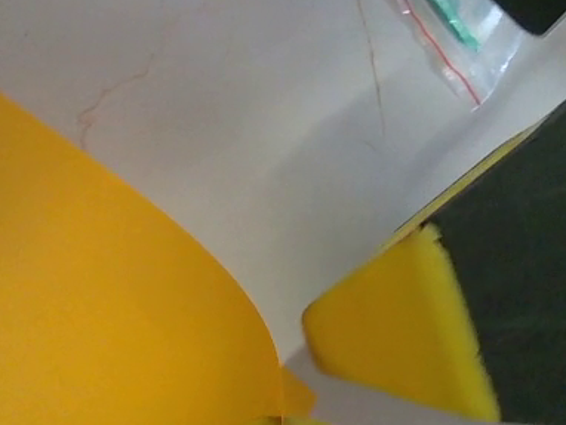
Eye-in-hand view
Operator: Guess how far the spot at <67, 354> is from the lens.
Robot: 13.1 cm
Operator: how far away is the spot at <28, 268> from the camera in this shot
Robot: 13.1 cm
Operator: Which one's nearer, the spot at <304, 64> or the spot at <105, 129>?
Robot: the spot at <105, 129>
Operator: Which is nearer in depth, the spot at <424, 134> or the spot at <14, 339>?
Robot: the spot at <14, 339>
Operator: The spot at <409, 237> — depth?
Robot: 9.9 cm
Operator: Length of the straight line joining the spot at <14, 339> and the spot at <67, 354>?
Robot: 1.2 cm
